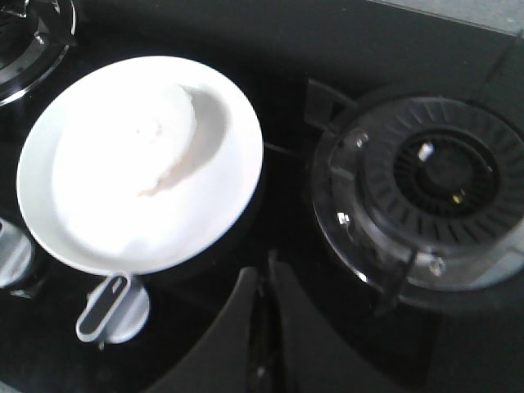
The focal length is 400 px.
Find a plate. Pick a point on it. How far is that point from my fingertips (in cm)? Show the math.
Where the fingertips would meet: pixel (269, 297), depth ~ 11.7 cm
Plate: pixel (216, 205), depth ~ 29.8 cm
Ahead = object depth - fingertip depth = 29.8 - 11.7 = 18.1 cm
Right of the fingertips ~ -3.5 cm
Down from the fingertips ~ -1.9 cm
Total distance = sqrt(ahead**2 + right**2 + down**2) = sqrt(18.1**2 + (-3.5)**2 + (-1.9)**2) = 18.5 cm
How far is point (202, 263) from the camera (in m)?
0.287
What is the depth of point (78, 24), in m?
0.395
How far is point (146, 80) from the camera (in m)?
0.342
